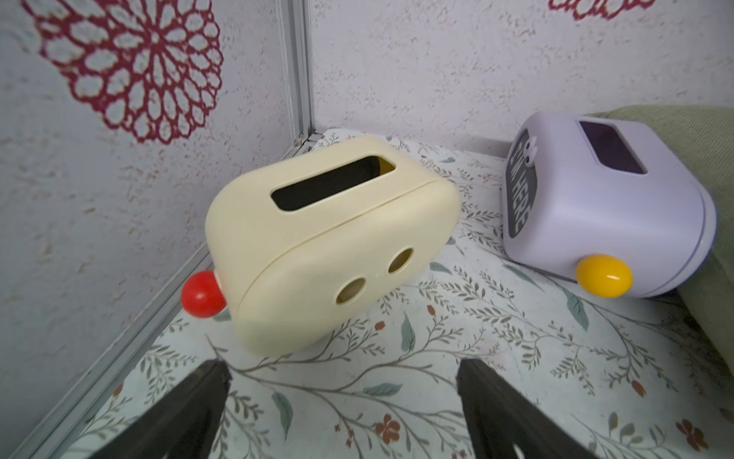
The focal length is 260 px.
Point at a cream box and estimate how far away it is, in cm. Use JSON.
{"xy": [329, 238], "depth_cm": 14.0}
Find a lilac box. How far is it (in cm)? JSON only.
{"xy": [608, 203], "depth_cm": 18.3}
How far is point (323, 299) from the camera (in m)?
0.157
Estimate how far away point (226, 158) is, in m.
0.336
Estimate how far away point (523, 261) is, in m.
0.239
